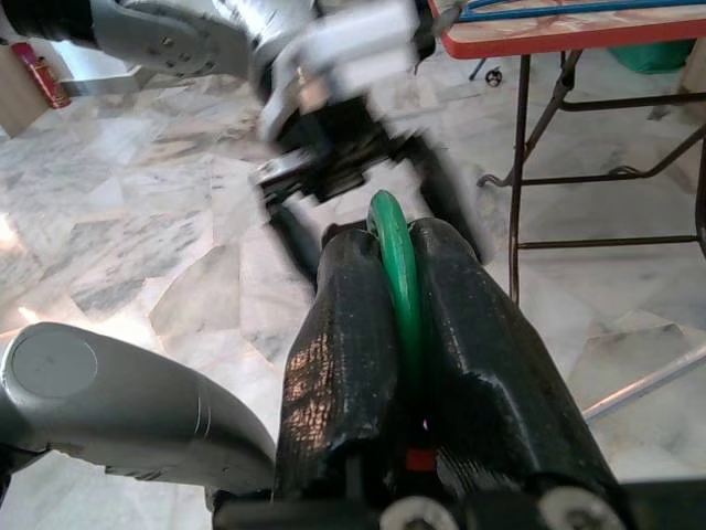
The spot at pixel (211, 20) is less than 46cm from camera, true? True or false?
True

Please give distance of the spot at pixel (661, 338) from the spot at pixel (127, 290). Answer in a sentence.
The spot at pixel (127, 290) lies at a distance from the spot at pixel (661, 338) of about 137.0cm.

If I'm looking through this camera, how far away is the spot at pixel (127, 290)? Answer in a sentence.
Relative to the camera, the spot at pixel (127, 290) sits at a depth of 127.3cm.

